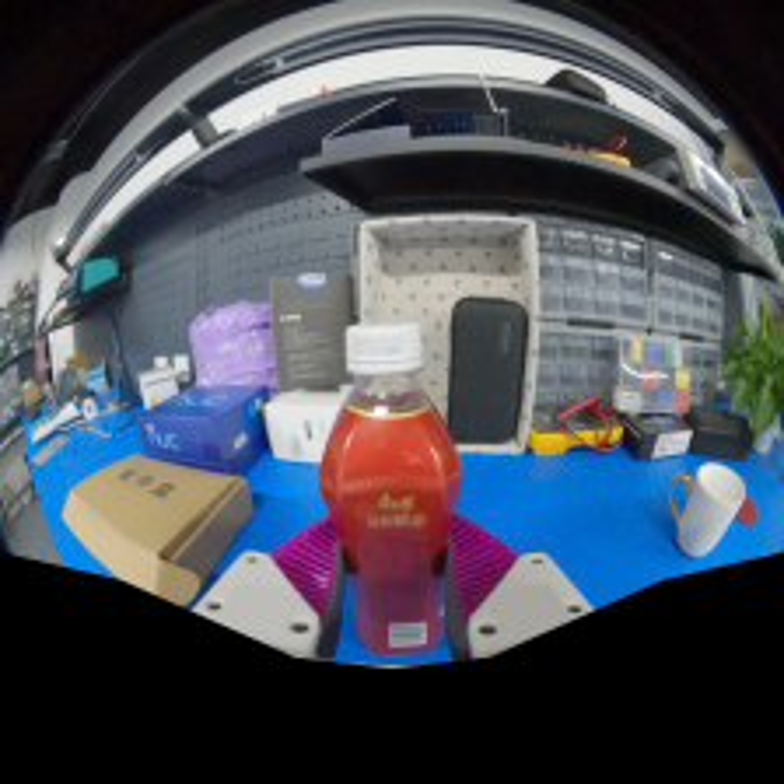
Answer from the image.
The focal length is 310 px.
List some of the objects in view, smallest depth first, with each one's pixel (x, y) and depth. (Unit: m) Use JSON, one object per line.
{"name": "blue box", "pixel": [218, 428], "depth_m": 0.368}
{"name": "black case", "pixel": [488, 337], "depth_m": 0.403}
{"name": "clear plastic organizer box", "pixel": [586, 271], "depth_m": 0.423}
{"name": "white box", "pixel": [299, 425], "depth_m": 0.445}
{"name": "white box", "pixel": [407, 267], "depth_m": 0.471}
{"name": "gray box", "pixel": [313, 313], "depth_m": 0.484}
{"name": "purple plastic bag", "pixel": [232, 344], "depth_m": 0.512}
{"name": "white box", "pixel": [159, 386], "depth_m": 0.757}

